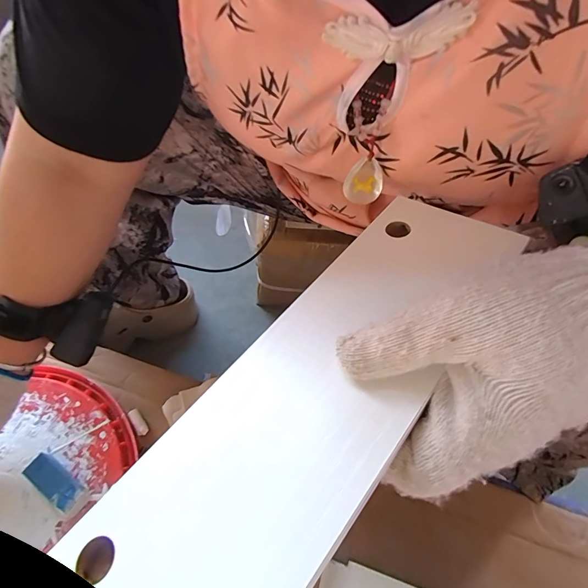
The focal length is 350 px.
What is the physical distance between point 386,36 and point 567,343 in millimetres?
156

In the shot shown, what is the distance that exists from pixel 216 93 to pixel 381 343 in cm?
19.1

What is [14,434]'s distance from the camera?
0.39m

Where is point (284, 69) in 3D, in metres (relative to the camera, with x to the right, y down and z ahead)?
(-0.005, -0.123, 0.194)

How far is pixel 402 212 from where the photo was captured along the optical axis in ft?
0.72

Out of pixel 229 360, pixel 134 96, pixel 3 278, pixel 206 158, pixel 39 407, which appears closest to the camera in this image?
pixel 134 96

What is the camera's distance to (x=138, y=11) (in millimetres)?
194

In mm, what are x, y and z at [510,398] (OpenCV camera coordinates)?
(80, 39, 131)

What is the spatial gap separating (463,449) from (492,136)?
6.34 inches

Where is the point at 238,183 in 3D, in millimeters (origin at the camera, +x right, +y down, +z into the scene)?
(-63, -125, 400)

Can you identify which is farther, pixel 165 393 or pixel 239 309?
pixel 239 309

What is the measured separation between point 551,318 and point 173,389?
0.41 metres

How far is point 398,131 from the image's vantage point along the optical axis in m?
0.21

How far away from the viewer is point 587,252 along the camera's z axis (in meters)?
0.15

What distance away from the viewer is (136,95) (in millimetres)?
236

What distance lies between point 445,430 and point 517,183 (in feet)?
0.52

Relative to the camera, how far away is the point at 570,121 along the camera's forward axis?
6.96 inches

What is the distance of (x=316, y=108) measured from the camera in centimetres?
20.8

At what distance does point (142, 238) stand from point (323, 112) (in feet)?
0.99

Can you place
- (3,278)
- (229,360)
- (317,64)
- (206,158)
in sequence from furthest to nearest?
(229,360) → (206,158) → (3,278) → (317,64)

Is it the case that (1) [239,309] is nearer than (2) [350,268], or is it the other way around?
(2) [350,268]

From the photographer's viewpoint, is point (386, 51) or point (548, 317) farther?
point (386, 51)

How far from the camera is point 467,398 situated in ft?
0.45
